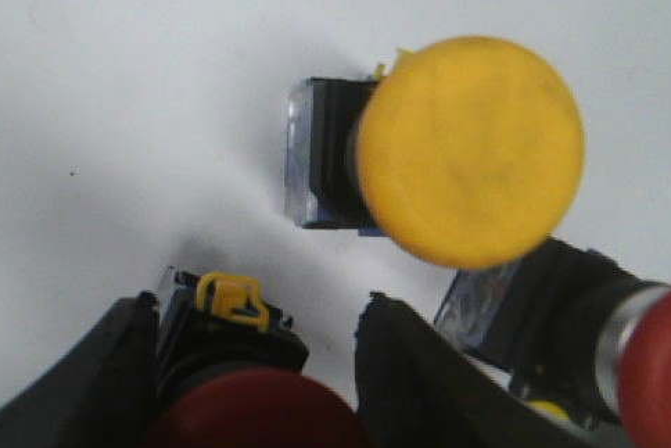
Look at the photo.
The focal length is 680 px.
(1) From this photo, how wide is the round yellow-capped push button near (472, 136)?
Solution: Around 0.038 metres, I'd say.
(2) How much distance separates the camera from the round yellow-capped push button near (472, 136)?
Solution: It's roughly 0.108 metres from the lens.
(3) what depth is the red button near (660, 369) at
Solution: Looks like 0.117 metres.
